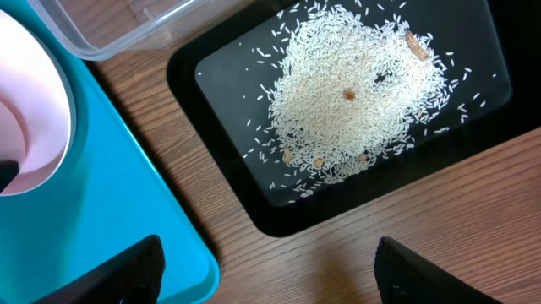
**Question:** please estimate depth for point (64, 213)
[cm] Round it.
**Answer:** About 30 centimeters from the camera.

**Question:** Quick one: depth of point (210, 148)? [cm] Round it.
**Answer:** 26 centimeters or so.

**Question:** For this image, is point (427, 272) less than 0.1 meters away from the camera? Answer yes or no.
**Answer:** Yes

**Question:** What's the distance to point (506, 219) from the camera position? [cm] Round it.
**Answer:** The camera is 29 centimeters from point (506, 219).

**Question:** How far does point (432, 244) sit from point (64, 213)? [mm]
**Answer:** About 411 millimeters, straight-line.

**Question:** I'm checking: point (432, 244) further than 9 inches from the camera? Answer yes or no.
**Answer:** Yes

